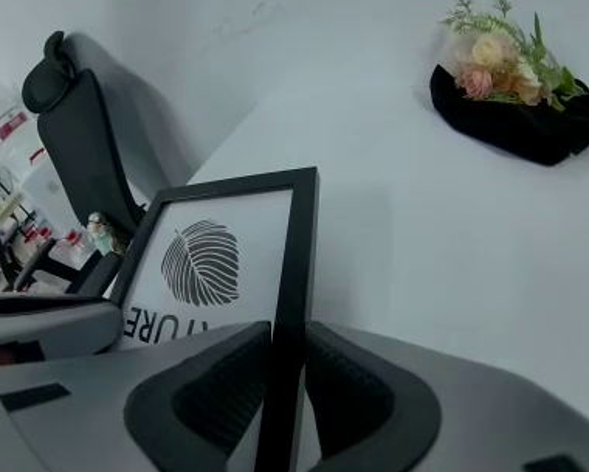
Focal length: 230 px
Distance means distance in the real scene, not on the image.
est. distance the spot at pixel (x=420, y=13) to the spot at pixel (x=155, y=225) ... 0.43 meters
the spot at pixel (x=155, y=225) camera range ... 0.17 meters
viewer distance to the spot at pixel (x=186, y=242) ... 0.15 meters
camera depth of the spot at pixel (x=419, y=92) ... 0.31 meters
